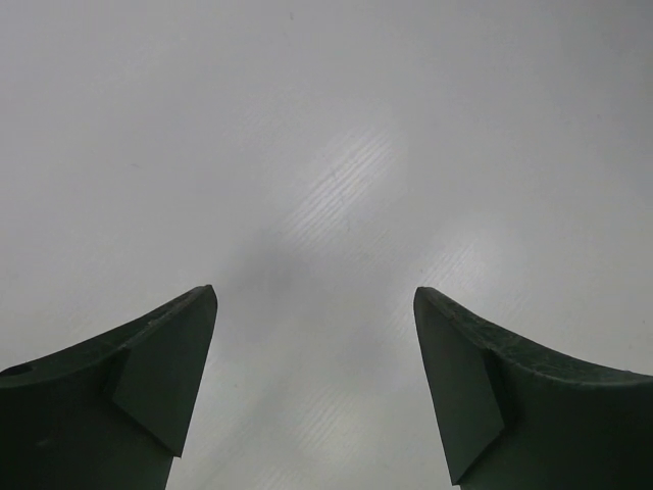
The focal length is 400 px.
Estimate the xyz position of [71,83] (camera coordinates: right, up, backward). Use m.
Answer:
(-0.196, 0.128, -0.301)

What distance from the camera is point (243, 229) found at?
0.311 metres

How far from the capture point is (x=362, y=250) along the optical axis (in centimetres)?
32.8

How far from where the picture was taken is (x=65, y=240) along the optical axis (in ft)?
0.939

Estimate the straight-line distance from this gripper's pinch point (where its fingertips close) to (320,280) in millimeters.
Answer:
169

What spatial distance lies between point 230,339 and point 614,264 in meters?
0.355

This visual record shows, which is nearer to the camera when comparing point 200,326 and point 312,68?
point 200,326

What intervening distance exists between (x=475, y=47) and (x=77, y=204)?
14.54 inches

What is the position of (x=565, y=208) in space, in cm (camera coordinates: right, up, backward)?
(22.1, 3.9, -37.0)

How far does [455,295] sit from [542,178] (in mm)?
143

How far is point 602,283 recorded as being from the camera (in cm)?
36.8

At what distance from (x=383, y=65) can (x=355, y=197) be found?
0.407 ft

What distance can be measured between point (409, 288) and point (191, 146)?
20.9 centimetres

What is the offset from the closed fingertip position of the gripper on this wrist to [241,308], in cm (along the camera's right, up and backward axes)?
(-6.1, -2.8, -15.4)

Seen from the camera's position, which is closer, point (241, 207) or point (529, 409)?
point (529, 409)

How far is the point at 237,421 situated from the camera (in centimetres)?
29.3

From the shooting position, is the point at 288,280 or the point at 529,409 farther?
the point at 288,280

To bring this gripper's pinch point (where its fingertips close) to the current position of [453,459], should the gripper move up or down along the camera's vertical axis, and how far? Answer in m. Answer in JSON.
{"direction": "down", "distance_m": 0.042}

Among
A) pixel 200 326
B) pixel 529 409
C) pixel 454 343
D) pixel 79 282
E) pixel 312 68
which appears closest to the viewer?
pixel 529 409

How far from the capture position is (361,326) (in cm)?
32.0

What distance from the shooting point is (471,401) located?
0.095 m

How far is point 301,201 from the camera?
12.71 inches

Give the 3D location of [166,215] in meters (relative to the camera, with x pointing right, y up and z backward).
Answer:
(-0.123, 0.026, -0.302)

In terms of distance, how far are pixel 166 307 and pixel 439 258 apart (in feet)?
0.860

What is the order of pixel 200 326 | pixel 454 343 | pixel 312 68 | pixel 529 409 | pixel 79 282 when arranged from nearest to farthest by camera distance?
1. pixel 529 409
2. pixel 454 343
3. pixel 200 326
4. pixel 79 282
5. pixel 312 68

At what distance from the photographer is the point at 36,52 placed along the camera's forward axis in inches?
11.77

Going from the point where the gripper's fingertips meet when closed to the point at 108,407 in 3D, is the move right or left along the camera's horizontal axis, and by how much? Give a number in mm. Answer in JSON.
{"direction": "left", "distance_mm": 39}
